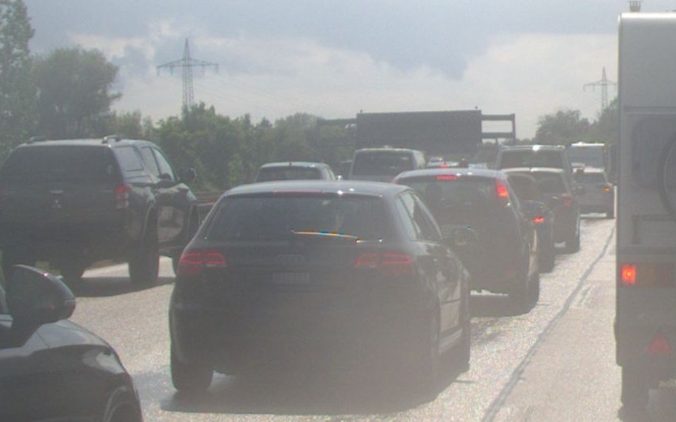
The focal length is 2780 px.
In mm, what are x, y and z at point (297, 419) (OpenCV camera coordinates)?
(-237, 1230, 16561)

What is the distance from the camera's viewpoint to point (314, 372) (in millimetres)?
17652

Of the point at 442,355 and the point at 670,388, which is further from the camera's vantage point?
the point at 442,355

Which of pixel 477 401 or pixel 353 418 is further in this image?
pixel 477 401

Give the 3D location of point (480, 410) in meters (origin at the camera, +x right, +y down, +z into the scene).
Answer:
(0.87, 1.21, 16.95)

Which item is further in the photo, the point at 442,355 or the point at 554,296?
the point at 554,296

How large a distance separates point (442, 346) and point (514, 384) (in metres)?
1.44

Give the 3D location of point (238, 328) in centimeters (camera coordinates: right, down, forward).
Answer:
(-61, 73, 1736)

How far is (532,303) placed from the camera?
2853cm

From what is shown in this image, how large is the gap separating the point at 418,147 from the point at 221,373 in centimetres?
5030

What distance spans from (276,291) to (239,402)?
2.88ft

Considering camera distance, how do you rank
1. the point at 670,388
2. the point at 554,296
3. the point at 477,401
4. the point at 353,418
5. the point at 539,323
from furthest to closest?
the point at 554,296, the point at 539,323, the point at 477,401, the point at 353,418, the point at 670,388

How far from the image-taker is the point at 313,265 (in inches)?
687

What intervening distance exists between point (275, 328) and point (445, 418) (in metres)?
1.42

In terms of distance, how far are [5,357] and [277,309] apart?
1051 cm

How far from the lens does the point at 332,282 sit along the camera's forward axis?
1746 centimetres

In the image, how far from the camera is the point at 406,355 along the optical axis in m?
17.7

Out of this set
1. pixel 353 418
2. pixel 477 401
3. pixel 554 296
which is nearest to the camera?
pixel 353 418

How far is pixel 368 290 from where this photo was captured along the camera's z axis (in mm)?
17409

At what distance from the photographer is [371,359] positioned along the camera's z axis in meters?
17.5

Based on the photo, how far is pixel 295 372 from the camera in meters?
17.7

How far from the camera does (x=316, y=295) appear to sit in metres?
17.3

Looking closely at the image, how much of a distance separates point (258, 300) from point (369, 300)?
0.70 m
